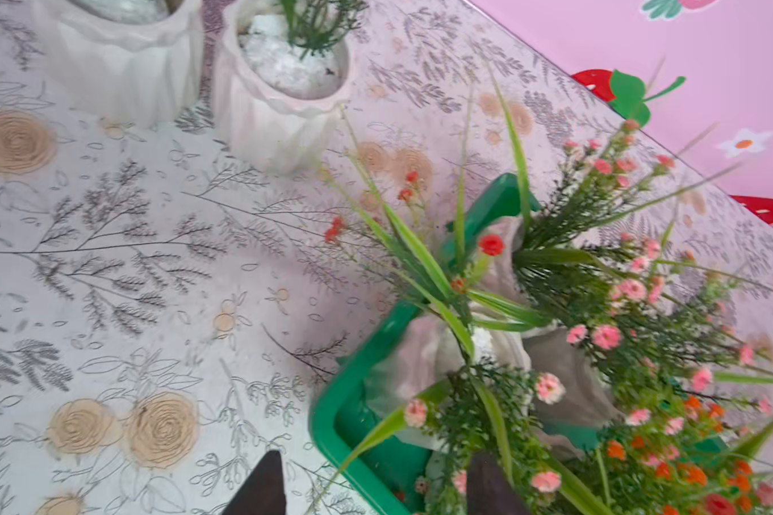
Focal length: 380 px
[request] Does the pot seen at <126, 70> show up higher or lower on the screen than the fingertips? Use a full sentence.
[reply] The pot seen at <126, 70> is higher in the image.
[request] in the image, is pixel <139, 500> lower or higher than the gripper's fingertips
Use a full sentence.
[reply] Pixel <139, 500> is lower in the image.
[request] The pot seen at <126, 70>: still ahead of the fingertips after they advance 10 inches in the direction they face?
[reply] no
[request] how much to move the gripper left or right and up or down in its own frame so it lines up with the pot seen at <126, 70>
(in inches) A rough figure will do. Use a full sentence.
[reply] The alignment correction needed for the pot seen at <126, 70> in the tool frame is 5 inches to the left and 3 inches up.
